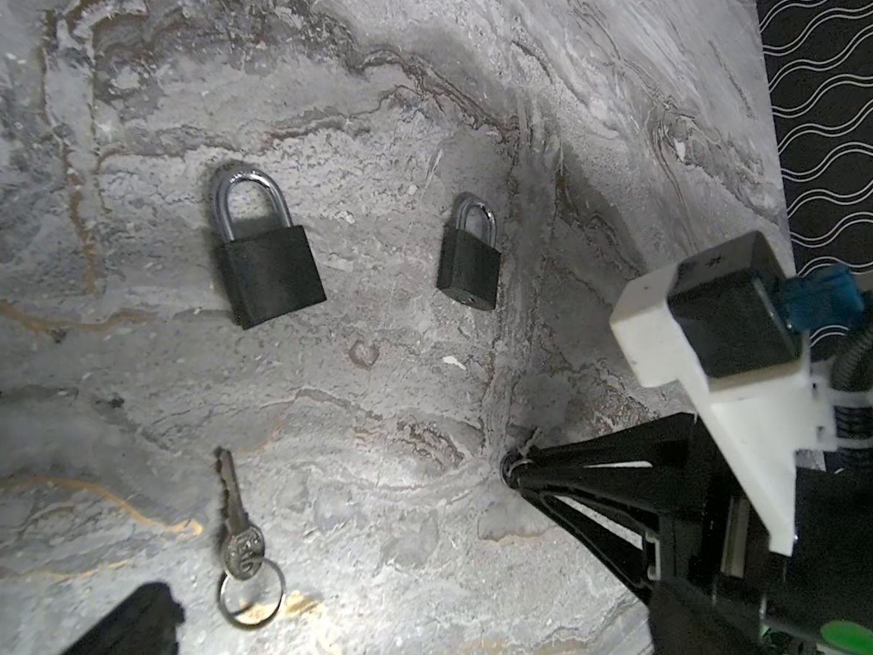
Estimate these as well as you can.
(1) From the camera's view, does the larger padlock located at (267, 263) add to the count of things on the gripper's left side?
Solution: yes
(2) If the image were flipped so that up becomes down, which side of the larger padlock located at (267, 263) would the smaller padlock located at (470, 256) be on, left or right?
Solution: right
